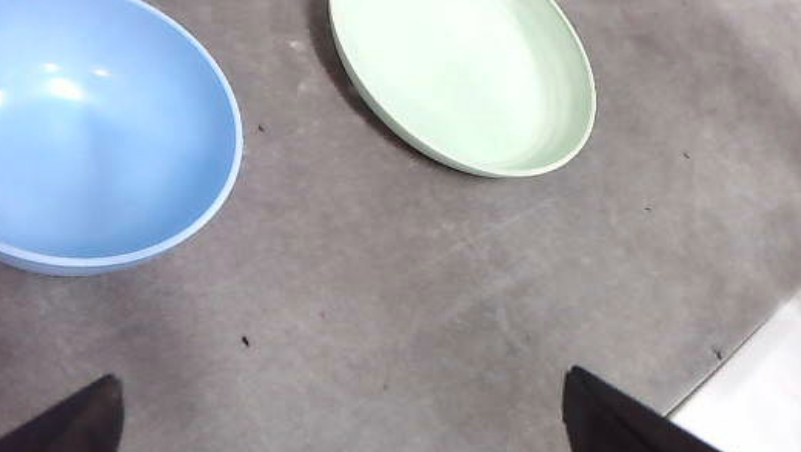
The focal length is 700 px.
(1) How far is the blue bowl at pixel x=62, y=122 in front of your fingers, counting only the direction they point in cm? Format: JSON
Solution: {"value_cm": 21.8}
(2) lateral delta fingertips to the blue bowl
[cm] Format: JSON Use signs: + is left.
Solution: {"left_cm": 13.3}
